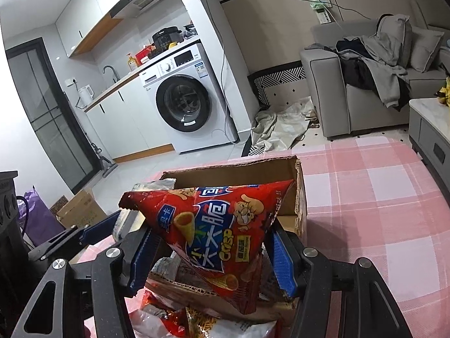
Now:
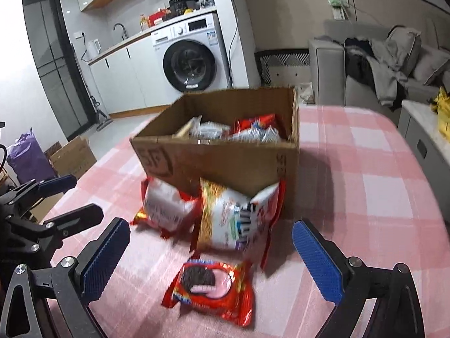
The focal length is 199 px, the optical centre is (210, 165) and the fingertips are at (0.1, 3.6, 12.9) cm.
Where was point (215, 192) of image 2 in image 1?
[201, 330]
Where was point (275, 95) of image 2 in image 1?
[275, 167]
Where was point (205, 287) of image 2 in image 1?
out of view
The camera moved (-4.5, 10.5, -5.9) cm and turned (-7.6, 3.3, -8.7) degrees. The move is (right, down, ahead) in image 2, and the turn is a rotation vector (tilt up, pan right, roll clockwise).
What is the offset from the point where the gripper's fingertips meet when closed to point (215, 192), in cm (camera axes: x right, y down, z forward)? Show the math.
In image 1: (201, 330)
Lens distortion: too large to triangulate
Estimated depth ≈ 22.1 cm
Right of the camera = (x - centre x) × depth / focal length = (215 - 210) × 22.1 / 199 = 0.6 cm
Down from the camera = (y - centre y) × depth / focal length = (192 - 165) × 22.1 / 199 = 3.0 cm
Offset = (right, down, depth) - fingertips = (0.6, 3.0, 22.1) - (0.1, 3.6, 12.9) = (0.5, -0.6, 9.2) cm
Between the fingers? no
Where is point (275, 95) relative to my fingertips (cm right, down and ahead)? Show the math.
In image 1: (275, 167)
Lens distortion: too large to triangulate
Estimated depth ≈ 31.2 cm
Right of the camera ≈ 10.9 cm
Down from the camera ≈ -12.0 cm
Offset = (right, down, depth) - fingertips = (10.9, -12.0, 31.2) - (0.1, 3.6, 12.9) = (10.8, -15.6, 18.3) cm
Between the fingers? no
